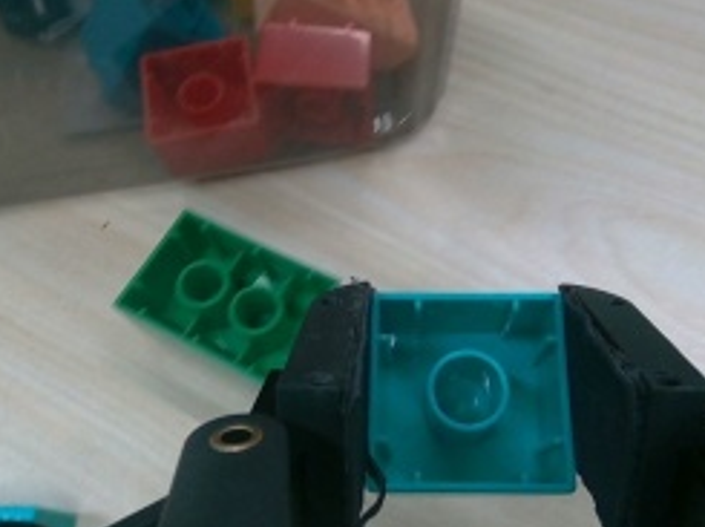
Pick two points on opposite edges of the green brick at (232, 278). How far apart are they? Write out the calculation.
Real size ≈ 3.0 cm
Edge pixels: (197, 348), (252, 240)
Size in pixels = sqrt((252 - 197)^2 + (348 - 240)^2) = 121 px
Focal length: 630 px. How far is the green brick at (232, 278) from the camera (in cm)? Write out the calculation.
Distance from the camera = focal length * real size / size in pixels = 630 * 3.0 / 121 = 15.6 cm
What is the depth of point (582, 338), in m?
0.090
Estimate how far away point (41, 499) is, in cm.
15.9
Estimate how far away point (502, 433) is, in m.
0.094
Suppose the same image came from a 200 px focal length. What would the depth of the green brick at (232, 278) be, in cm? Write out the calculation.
Distance from the camera = focal length * real size / size in pixels = 200 * 3.0 / 121 = 5.0 cm
